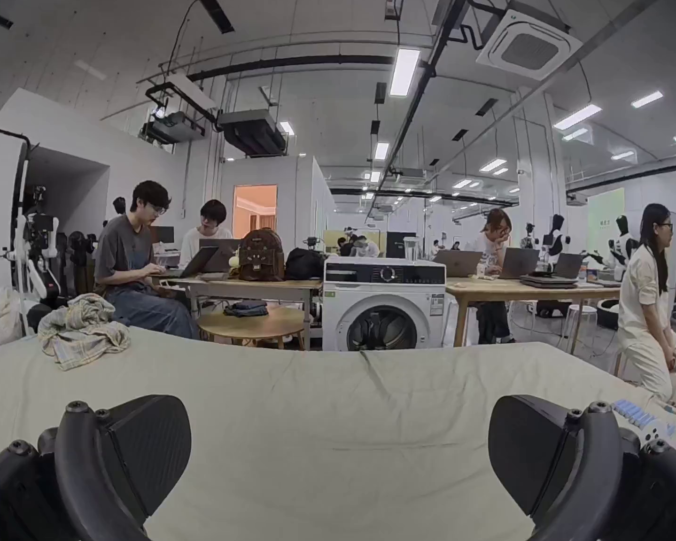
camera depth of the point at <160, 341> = 0.76 metres
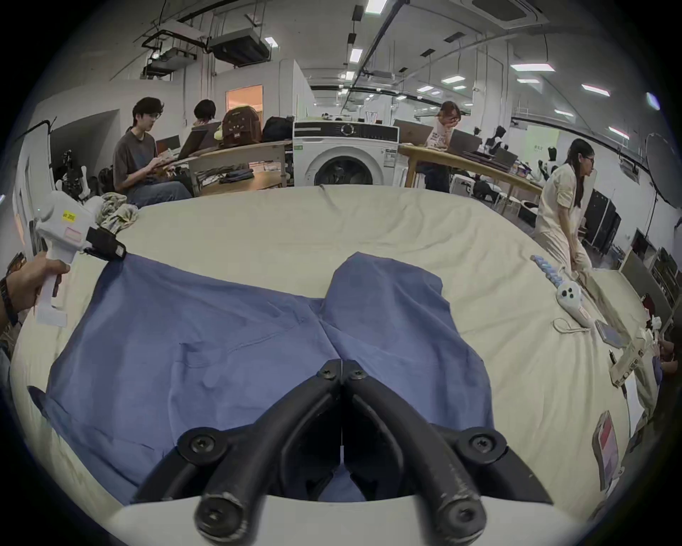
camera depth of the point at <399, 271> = 0.27 metres
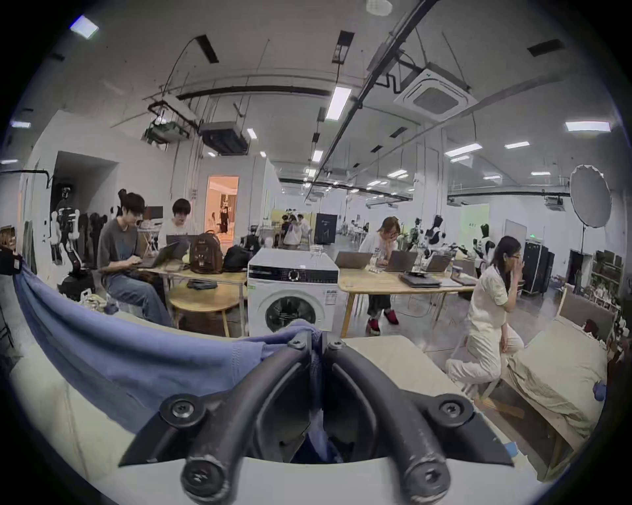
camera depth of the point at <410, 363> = 0.67 metres
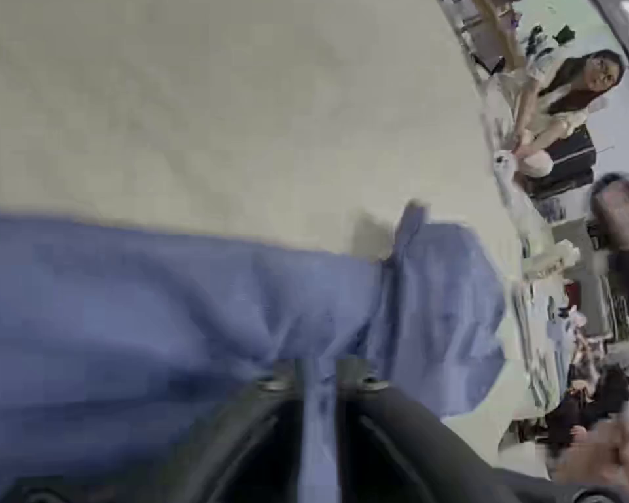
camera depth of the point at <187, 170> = 0.22 metres
